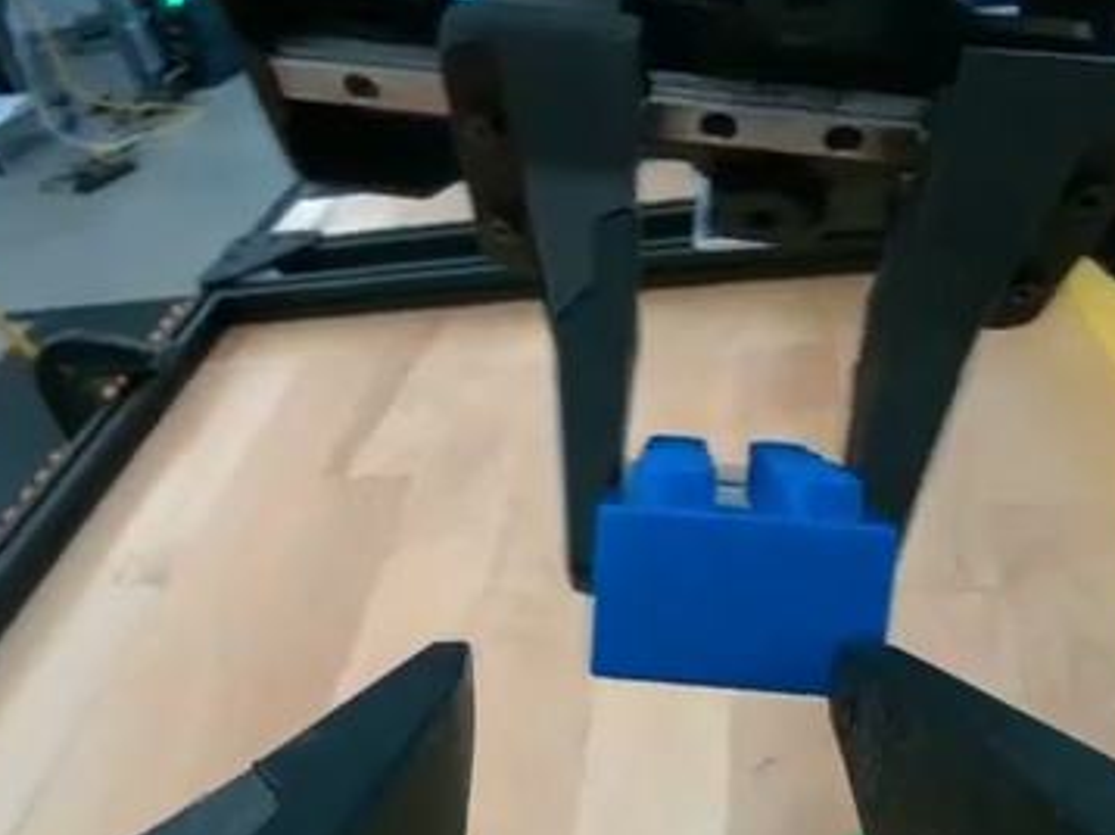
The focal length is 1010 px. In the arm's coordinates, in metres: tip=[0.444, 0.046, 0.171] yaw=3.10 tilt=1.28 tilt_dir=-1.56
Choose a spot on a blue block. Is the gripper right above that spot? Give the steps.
Blue block: pixel (739, 581)
Where the gripper would land: below the picture
Offset right in the picture ≈ 0.011 m
Offset up in the picture ≈ 0.010 m
Picture right, in the arm's axes = (cos(yaw), sin(yaw)) = (cos(3.10), sin(3.10)) = (-0.999, 0.042)
Picture up, in the arm's axes = (-sin(yaw), cos(yaw)) = (-0.042, -0.999)
Move = offset right · picture right + offset up · picture up = 0.011 · (-0.999, 0.042) + 0.010 · (-0.042, -0.999) = (-0.011, -0.010) m
Goal = tip + move = (0.444, 0.046) + (-0.011, -0.010) = (0.433, 0.036) m
Distance to move = √((-0.011)² + (-0.010)²) = 0.015 m
Lined up (within 0.02 m)? 0.015 < 0.02, so yes
